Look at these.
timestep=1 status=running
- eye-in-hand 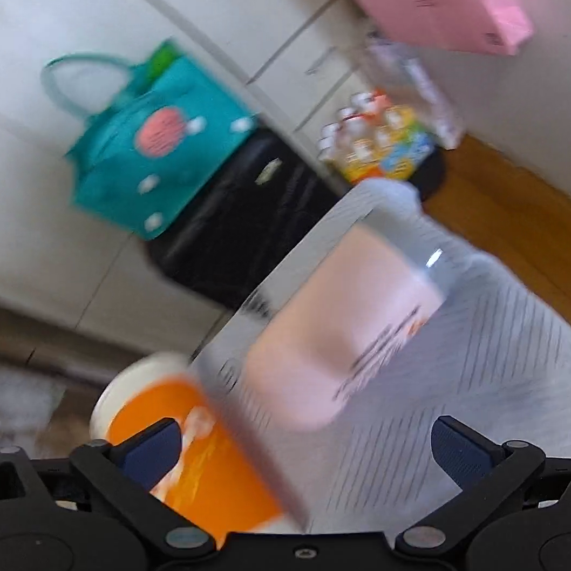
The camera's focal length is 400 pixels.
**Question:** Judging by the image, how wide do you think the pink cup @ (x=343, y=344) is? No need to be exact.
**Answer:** Somewhere near 55 millimetres.

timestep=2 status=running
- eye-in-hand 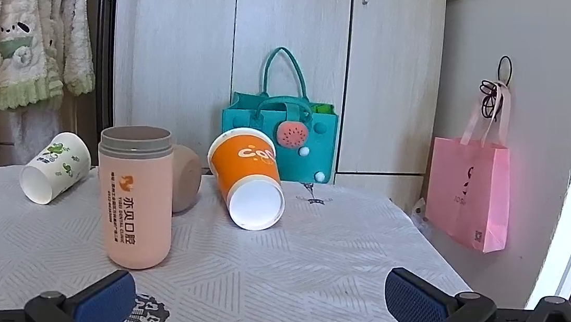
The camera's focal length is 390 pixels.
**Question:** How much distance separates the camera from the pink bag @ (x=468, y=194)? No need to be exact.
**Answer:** 915 millimetres or so.

